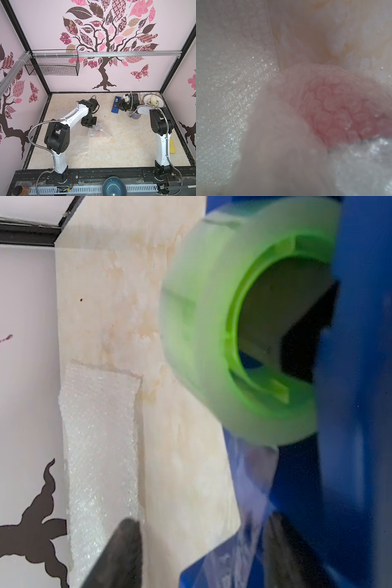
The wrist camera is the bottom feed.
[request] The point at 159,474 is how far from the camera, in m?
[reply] It's 0.305m away.
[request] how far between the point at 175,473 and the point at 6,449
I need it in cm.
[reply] Straight line: 54.8cm.
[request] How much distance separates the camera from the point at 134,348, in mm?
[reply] It's roughly 329mm from the lens.
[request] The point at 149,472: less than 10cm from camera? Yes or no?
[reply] No.
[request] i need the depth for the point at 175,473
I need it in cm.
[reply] Looks like 27.9cm.
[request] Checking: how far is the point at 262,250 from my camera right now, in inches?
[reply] It's about 2.6in away.
